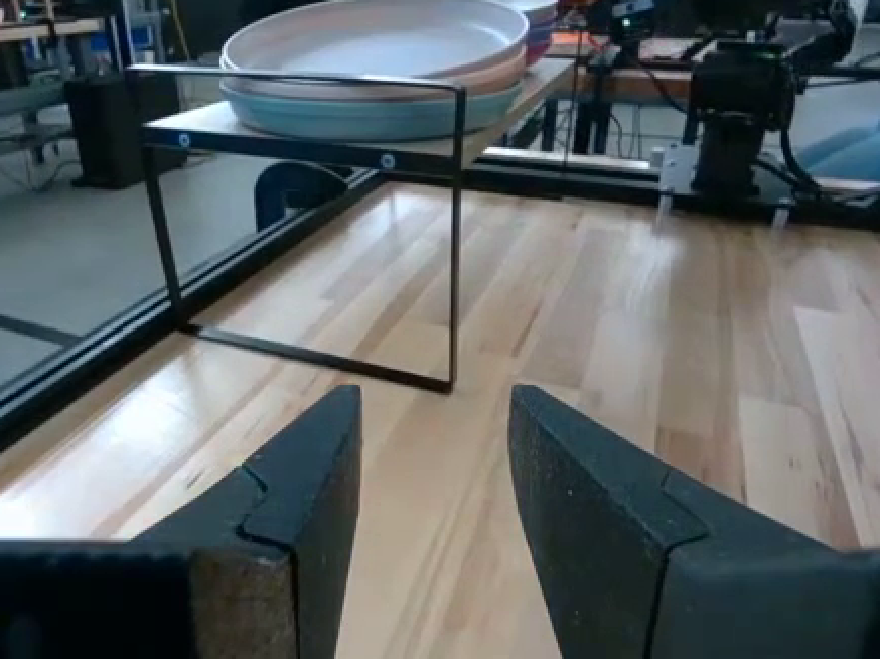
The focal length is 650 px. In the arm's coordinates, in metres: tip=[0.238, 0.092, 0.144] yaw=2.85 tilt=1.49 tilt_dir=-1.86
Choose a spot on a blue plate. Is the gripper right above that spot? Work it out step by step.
Blue plate: at (347, 121)
Where the gripper would land: below the picture
Error right in the picture ~ -0.030 m
Error up in the picture ~ 0.251 m
Picture right, in the arm's axes = (cos(yaw), sin(yaw)) = (cos(2.85), sin(2.85)) = (-0.958, 0.287)
Picture up, in the arm's axes = (-sin(yaw), cos(yaw)) = (-0.287, -0.958)
Move = error right * picture right + error up * picture up = -0.030 * (-0.958, 0.287) + 0.251 * (-0.287, -0.958) = (-0.043, -0.249) m
New position = tip + move = (0.238, 0.092) + (-0.043, -0.249) = (0.195, -0.157) m
Distance to move = sqrt((-0.043)**2 + (-0.249)**2) = 0.253 m
Lined up (within 0.02 m)? 0.253 >= 0.02, so no
